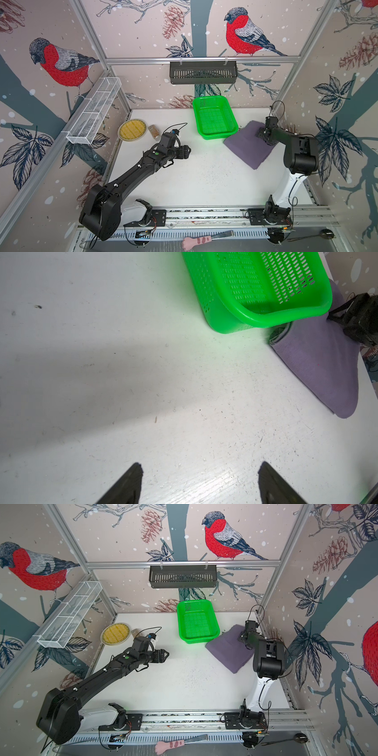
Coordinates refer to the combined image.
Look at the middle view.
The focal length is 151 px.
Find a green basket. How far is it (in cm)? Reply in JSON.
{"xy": [275, 319], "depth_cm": 20.2}
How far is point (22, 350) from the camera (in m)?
0.168
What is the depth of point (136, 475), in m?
0.087
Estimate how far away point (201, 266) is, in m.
0.220
